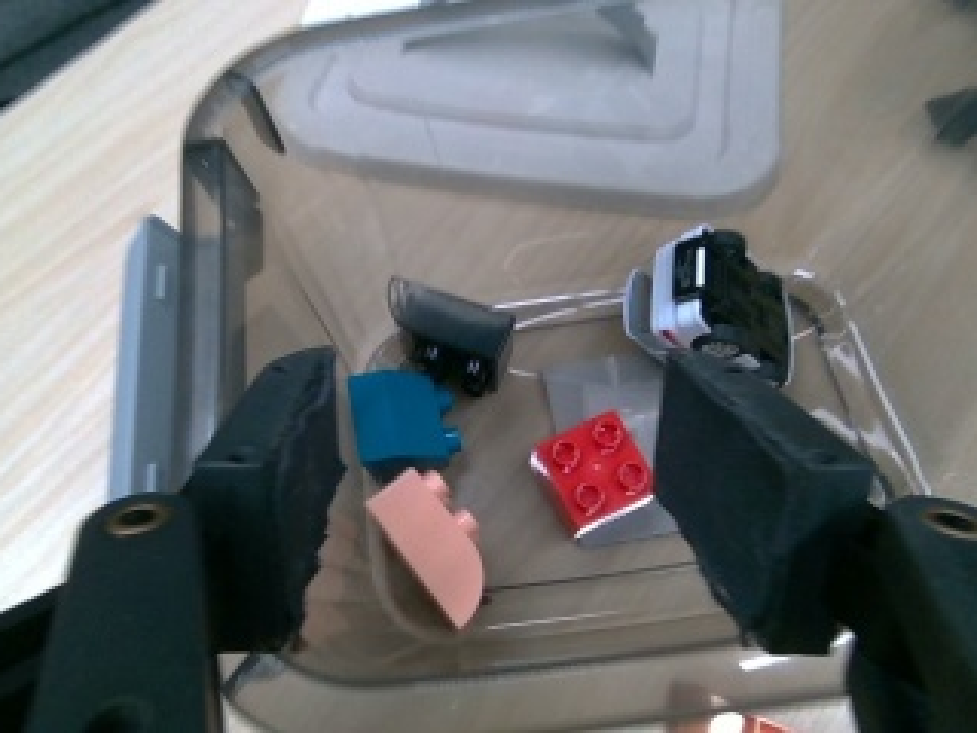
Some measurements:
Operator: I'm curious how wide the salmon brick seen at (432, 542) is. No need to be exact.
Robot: Probably around 2 cm.
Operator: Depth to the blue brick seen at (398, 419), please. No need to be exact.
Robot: It's 23 cm away.
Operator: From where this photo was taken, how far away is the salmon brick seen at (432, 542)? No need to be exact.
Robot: Maybe 20 cm.
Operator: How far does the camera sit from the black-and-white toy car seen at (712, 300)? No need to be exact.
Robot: I'd say 21 cm.
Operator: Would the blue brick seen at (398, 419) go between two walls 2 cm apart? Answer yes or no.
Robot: no
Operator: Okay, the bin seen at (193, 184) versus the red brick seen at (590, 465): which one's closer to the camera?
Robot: The bin is closer to the camera.
